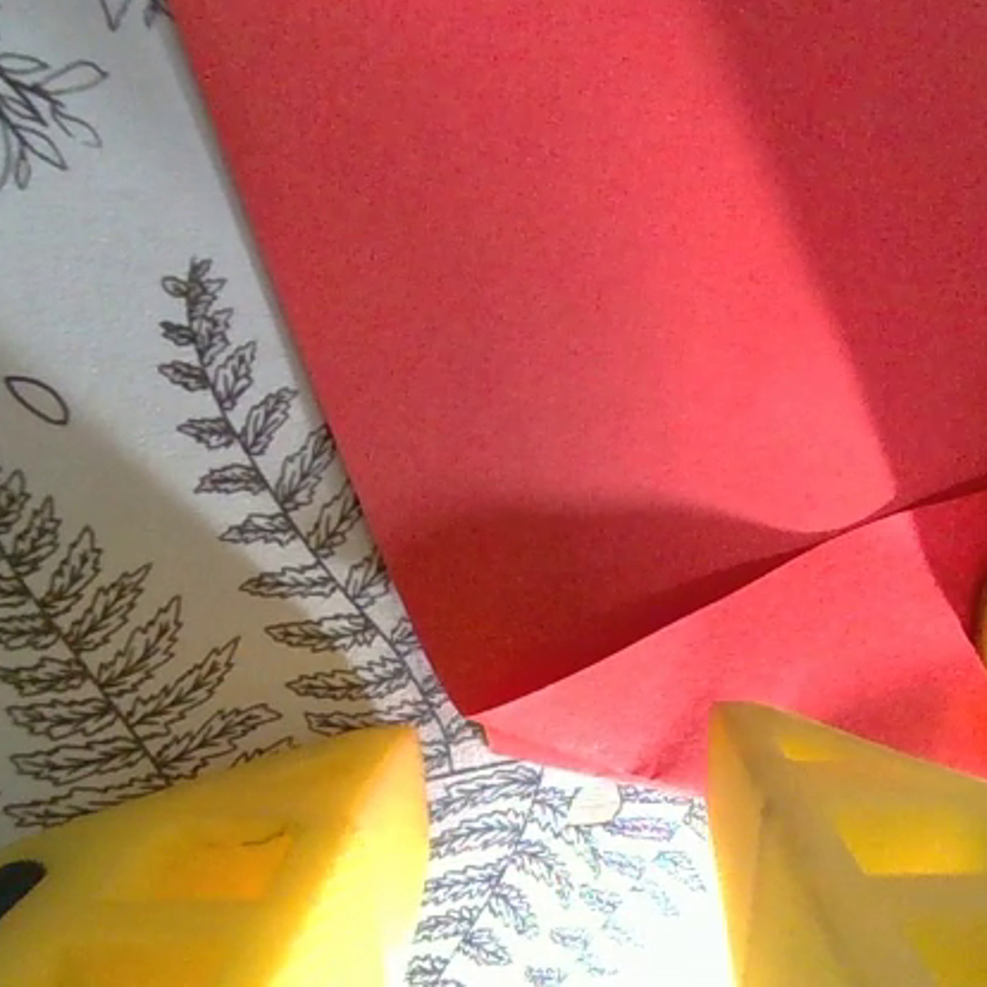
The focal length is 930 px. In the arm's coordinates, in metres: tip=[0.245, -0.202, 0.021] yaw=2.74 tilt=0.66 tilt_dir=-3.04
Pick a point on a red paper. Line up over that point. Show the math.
Red paper: pixel (613, 134)
Spot straight below the gripper: (523, 727)
Offset right in the image ≈ 0.011 m
Offset up in the image ≈ 0.062 m
Image right, in the arm's axes = (cos(yaw), sin(yaw)) = (cos(2.74), sin(2.74)) = (-0.920, 0.391)
Image up, in the arm's axes = (-sin(yaw), cos(yaw)) = (-0.391, -0.920)
Move = offset right × image right + offset up × image up = 0.011 × (-0.920, 0.391) + 0.062 × (-0.391, -0.920) = (-0.034, -0.053) m
Goal = tip + move = (0.245, -0.202) + (-0.034, -0.053) = (0.211, -0.255) m
Length of the move = √((-0.034)² + (-0.053)²) = 0.063 m
Lined up already (within 0.02 m)? 0.063 ≥ 0.02, so no
